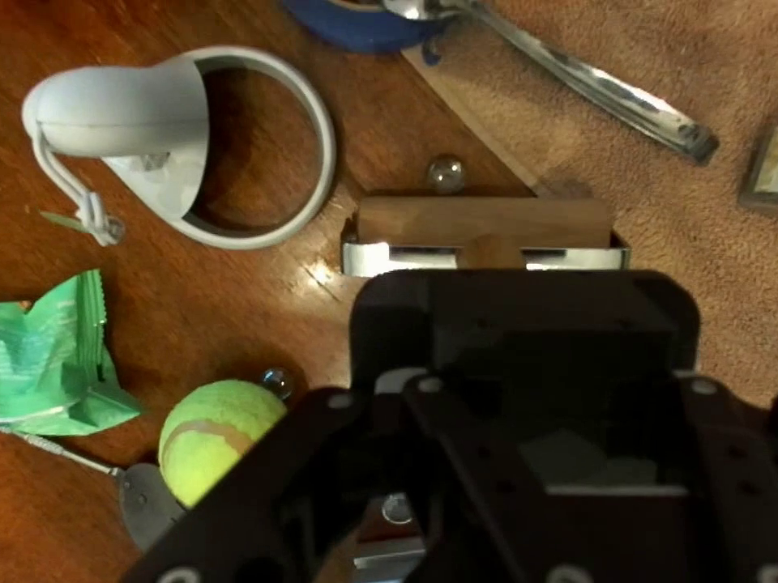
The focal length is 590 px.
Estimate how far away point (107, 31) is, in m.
0.285
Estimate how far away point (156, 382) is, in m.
0.316
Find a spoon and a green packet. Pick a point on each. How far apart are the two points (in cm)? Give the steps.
Spoon: pixel (600, 90), depth ≈ 28.7 cm
Green packet: pixel (48, 356), depth ≈ 26.8 cm
Difference in the image plane ≈ 28.4 cm
Depth difference = 28.7 - 26.8 = 1.9 cm
Distance = √(difference in the image plane² + depth difference²) = √(28.4² + 1.9²) = 28.5 cm
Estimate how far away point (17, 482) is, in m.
0.323
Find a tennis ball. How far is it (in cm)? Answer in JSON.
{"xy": [218, 437], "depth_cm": 26.2}
